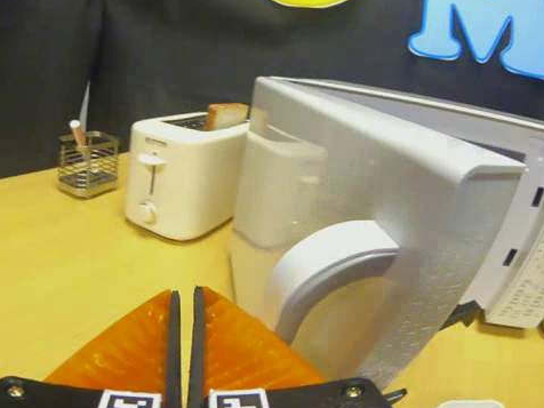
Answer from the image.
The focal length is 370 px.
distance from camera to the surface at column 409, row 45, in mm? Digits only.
649
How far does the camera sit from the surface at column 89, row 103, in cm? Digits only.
94
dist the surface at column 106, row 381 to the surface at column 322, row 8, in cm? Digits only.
81
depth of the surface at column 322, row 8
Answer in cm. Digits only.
69
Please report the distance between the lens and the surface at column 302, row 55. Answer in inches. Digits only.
29
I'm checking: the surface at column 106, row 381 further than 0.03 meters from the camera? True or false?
true
